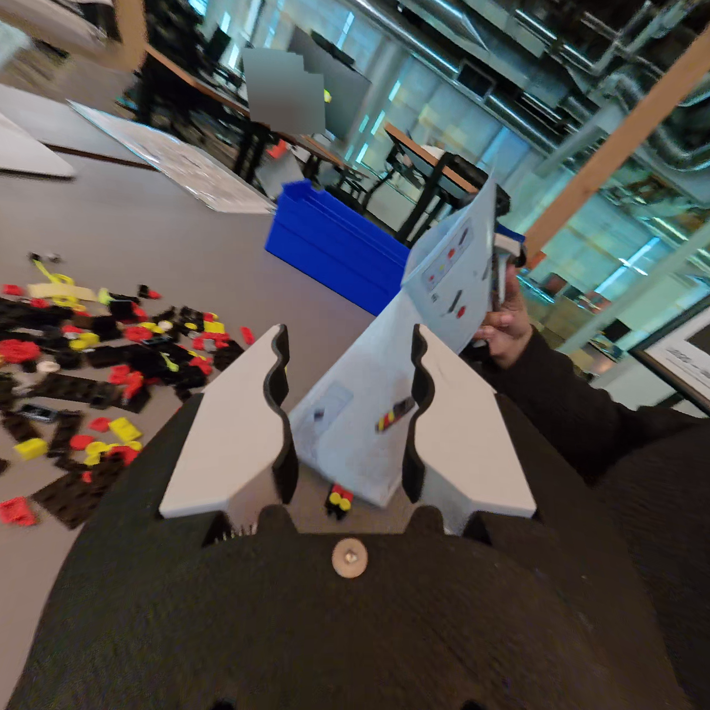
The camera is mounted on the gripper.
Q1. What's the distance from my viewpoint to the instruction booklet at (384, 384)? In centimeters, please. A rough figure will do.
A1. ~20 centimeters

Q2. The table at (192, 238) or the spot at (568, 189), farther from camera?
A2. the spot at (568, 189)

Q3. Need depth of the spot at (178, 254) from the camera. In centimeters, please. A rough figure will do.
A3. ~35 centimeters

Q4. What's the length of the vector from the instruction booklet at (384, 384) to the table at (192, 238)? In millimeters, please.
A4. ~350 millimeters

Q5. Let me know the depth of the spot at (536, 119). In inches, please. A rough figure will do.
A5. ~197 inches

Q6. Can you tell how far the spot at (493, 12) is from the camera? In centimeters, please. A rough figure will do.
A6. ~338 centimeters

